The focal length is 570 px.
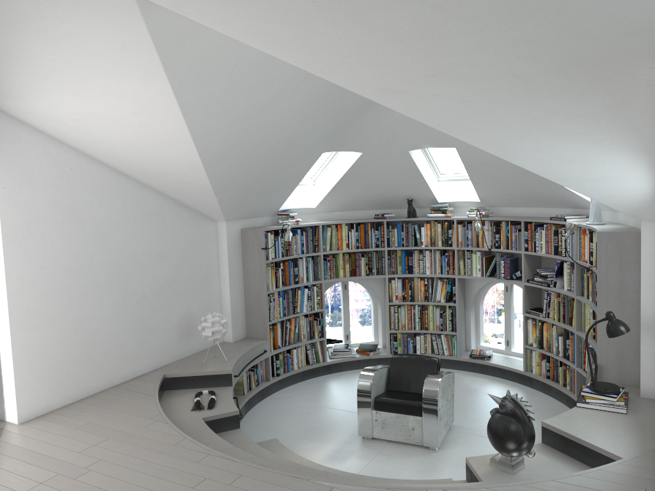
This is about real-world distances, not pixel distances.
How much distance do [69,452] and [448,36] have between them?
3826 millimetres

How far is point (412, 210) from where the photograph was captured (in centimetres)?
768

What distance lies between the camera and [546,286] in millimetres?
6529

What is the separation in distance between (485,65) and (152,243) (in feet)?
13.6

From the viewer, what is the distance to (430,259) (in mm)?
7717

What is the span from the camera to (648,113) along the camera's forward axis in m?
3.09

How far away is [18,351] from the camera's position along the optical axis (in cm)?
469

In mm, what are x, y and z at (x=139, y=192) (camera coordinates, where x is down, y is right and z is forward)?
(-372, -1917, 5789)

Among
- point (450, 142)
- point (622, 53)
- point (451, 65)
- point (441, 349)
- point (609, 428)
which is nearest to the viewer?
point (622, 53)

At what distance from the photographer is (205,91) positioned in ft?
13.0

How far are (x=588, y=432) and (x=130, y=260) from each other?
14.2 feet

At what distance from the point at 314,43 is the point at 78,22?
4.38 ft

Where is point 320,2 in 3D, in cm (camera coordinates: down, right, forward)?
(-105, -3, 265)

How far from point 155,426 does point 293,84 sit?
9.74 ft

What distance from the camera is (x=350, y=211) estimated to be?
7.98 metres

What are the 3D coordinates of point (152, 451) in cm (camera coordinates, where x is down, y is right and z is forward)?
(162, -127, 412)

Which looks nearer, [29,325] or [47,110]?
[47,110]

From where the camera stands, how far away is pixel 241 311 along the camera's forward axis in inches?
277

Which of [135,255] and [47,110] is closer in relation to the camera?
[47,110]

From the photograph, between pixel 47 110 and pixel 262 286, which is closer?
pixel 47 110

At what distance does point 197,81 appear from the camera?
3.81 m

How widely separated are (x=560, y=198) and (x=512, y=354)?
234cm

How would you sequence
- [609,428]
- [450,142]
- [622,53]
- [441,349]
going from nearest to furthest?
1. [622,53]
2. [609,428]
3. [450,142]
4. [441,349]
